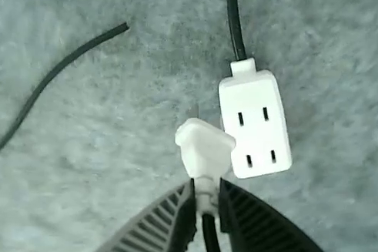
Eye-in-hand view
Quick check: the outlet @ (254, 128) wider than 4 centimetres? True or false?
false
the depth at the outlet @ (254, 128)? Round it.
roughly 17 centimetres
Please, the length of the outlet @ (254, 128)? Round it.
roughly 6 centimetres
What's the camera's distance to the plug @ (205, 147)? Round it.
roughly 14 centimetres
